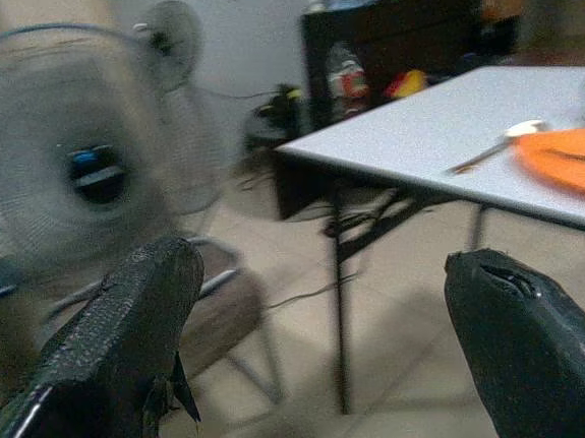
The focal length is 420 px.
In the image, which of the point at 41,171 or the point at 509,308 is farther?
the point at 41,171

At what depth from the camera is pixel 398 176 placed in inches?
21.31

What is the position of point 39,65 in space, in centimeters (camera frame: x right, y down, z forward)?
(-36.0, -21.8, 58.4)

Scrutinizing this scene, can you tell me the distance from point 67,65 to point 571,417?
702 mm

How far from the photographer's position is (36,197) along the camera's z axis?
0.610 metres

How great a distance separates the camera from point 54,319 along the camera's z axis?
728mm

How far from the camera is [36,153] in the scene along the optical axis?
0.597 metres

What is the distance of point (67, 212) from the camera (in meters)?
0.636

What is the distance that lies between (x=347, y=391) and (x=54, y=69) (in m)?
0.872

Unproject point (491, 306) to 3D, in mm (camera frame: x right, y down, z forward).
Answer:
(39, 17, 80)

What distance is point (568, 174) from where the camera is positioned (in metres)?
0.454

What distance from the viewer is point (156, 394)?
72 millimetres

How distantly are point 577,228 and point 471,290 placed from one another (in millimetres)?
393

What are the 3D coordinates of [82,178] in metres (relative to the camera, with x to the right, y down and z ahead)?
(-0.323, -0.062, 0.631)

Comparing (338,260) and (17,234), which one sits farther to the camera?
(338,260)

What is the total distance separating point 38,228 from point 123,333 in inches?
26.35

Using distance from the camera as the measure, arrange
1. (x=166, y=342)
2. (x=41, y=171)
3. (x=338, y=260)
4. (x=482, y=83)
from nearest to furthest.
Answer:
(x=166, y=342)
(x=41, y=171)
(x=338, y=260)
(x=482, y=83)

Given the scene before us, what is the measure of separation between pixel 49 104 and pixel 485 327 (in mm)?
672

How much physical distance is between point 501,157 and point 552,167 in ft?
0.239

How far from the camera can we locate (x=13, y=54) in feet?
1.872

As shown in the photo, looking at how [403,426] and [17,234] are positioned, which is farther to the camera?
[403,426]

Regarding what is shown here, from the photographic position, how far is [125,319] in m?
0.064

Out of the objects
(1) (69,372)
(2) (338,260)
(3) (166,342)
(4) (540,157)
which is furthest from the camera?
(2) (338,260)
